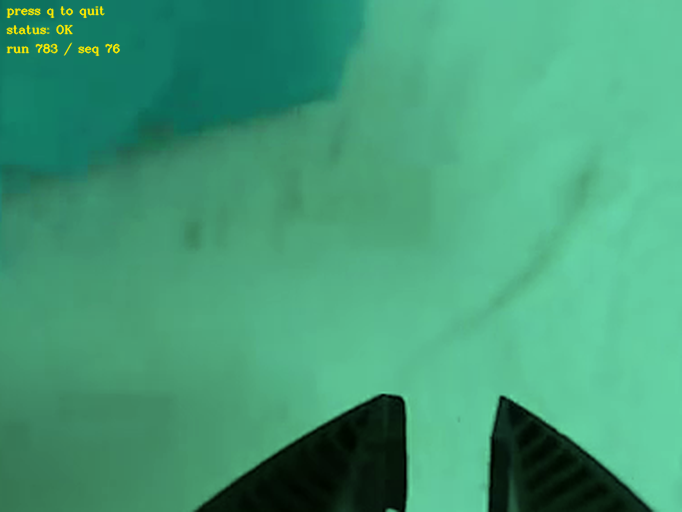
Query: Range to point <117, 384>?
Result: About 6.6 inches.
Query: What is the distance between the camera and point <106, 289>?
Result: About 6.6 inches.
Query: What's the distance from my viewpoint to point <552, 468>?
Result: About 4.2 inches.
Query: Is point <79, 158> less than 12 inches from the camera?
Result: Yes.
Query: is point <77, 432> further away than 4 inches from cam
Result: Yes.
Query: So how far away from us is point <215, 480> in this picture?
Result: About 6.5 inches.
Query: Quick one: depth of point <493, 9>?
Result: About 6.4 inches.
